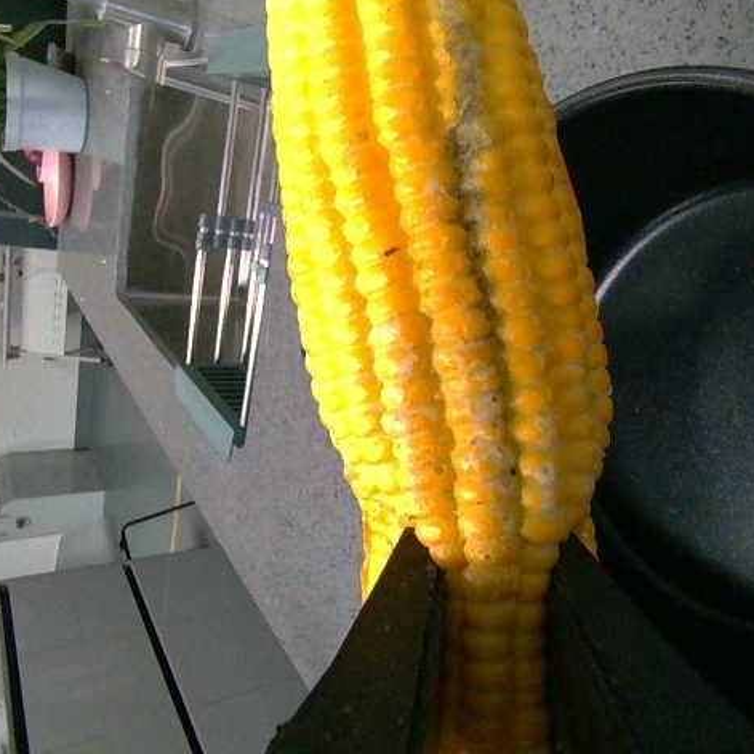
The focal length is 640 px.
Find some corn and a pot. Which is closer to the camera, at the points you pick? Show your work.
Corn: pixel (442, 282), depth ≈ 8.2 cm
Pot: pixel (753, 213), depth ≈ 20.4 cm
Comparison: 8.2 < 20.4
Answer: corn
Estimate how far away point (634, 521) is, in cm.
24.5
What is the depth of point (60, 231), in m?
1.261
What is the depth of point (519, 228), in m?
0.084
